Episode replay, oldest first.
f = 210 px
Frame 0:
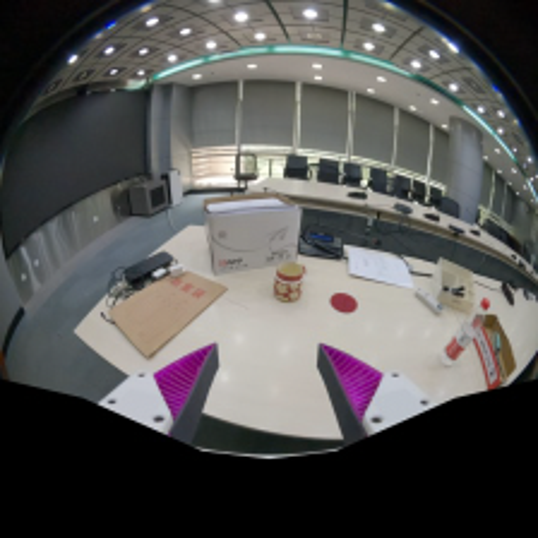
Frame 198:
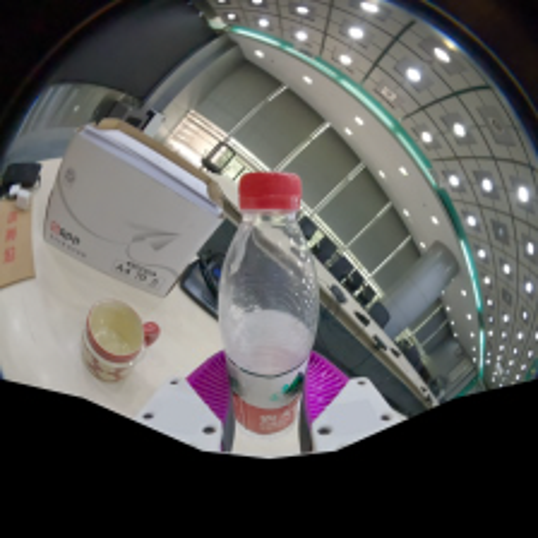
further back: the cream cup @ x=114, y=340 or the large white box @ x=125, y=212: The large white box
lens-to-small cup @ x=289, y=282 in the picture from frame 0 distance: 22.9 inches
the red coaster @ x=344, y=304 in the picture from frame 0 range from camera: 24.4 inches
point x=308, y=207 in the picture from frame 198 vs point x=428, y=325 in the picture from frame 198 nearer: Point x=308, y=207 in the picture from frame 198
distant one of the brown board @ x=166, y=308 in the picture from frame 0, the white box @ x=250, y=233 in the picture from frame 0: The white box
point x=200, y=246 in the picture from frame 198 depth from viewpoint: 13.3 inches
